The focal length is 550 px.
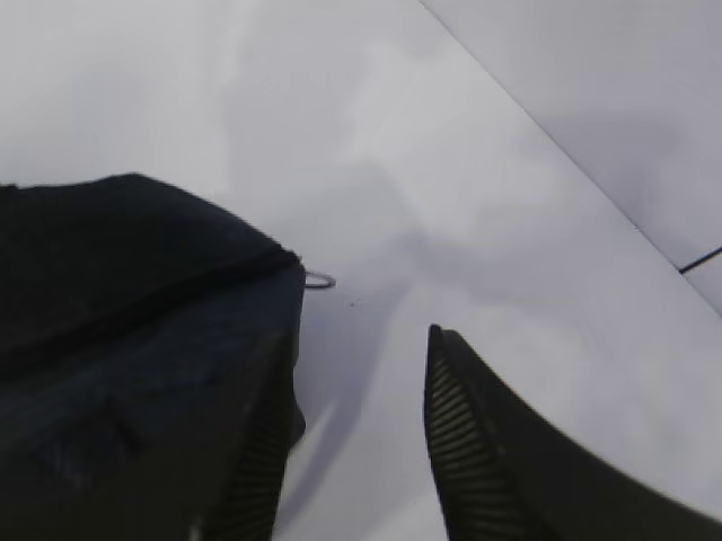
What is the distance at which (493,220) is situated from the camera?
0.393 m

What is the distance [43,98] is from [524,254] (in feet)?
1.127

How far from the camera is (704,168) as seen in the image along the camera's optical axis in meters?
0.336

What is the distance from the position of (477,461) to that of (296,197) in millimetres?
313

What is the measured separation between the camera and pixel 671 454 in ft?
1.109

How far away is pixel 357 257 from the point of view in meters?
0.367

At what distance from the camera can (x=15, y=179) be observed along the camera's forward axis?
354 mm

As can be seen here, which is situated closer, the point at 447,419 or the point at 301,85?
the point at 447,419

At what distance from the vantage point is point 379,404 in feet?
1.077

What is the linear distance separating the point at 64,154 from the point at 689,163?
15.57 inches

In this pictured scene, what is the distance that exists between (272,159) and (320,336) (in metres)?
0.132

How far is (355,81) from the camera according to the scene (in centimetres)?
42.9

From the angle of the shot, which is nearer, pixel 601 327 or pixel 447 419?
pixel 447 419

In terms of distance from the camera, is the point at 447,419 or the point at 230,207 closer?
the point at 447,419

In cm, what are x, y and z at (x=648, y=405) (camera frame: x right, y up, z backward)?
(17.8, -9.7, -34.9)

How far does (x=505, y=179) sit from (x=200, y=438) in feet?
1.193

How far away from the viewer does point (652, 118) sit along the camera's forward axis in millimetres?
347

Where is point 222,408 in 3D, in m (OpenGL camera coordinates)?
(-0.022, -0.024, -0.085)

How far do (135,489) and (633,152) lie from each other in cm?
38.1

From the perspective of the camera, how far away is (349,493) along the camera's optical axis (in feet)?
1.005

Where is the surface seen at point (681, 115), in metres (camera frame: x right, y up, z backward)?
(0.188, 0.079, -0.329)
